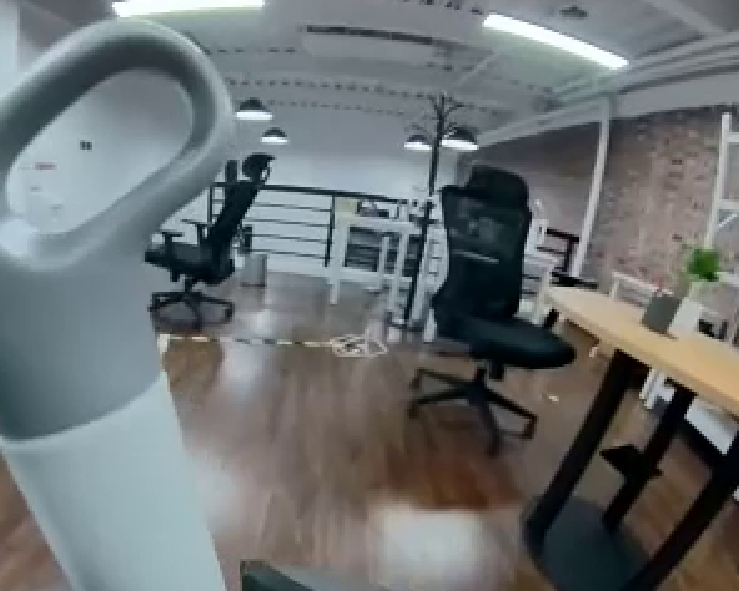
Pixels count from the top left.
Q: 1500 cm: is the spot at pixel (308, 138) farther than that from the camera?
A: No
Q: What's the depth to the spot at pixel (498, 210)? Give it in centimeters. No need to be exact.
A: About 218 cm
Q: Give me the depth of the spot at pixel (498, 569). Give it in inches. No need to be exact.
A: About 45 in
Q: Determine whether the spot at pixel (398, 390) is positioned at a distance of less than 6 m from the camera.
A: Yes
